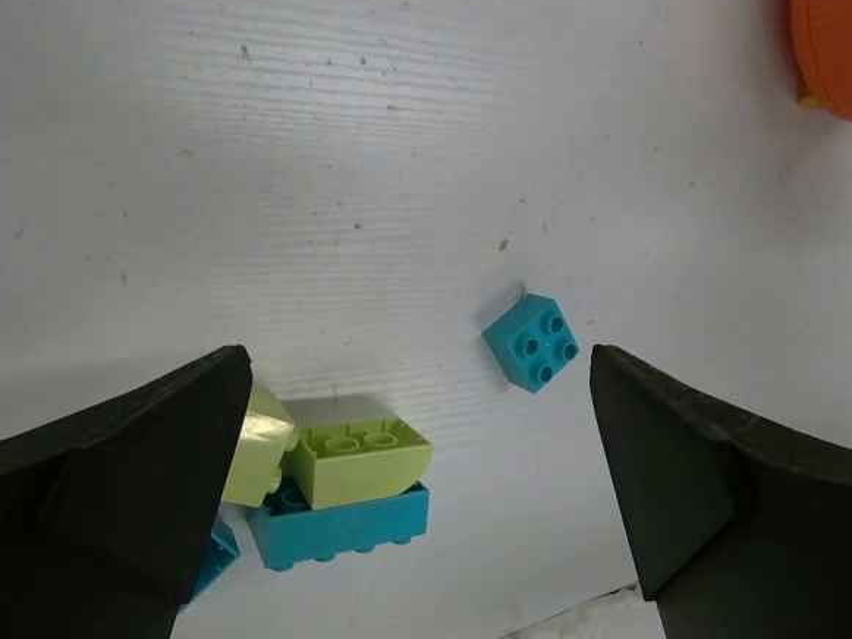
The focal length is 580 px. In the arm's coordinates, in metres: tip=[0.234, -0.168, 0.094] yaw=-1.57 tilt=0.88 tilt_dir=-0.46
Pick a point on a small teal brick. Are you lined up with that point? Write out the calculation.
Small teal brick: at (530, 339)
Going straight down, the gripper lands at: (319, 314)
Offset right in the image: about 0.086 m
Offset up in the image: about -0.015 m
Image right, in the arm's axes = (cos(yaw), sin(yaw)) = (cos(-1.57), sin(-1.57)) = (0.001, -1.000)
Image up, in the arm's axes = (-sin(yaw), cos(yaw)) = (1.000, 0.001)
Move = offset right * image right + offset up * image up = 0.086 * (0.001, -1.000) + (-0.015) * (1.000, 0.001) = (-0.015, -0.086) m
Target = tip + move = (0.234, -0.168) + (-0.015, -0.086) = (0.219, -0.254) m
Distance to move = sqrt((-0.015)^2 + (-0.086)^2) = 0.087 m
Lined up (within 0.02 m)? 0.087 >= 0.02, so no
